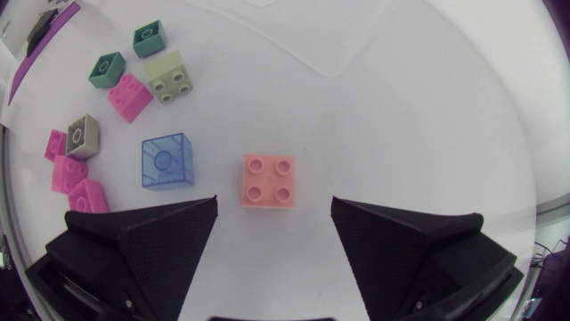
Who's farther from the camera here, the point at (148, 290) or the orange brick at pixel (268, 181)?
The orange brick at pixel (268, 181)

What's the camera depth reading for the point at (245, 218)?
12.6cm

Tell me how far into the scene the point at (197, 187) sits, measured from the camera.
13.0cm

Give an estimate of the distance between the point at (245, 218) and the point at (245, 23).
18.8cm

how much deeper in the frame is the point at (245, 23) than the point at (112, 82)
4.2cm

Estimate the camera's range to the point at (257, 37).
17.7cm

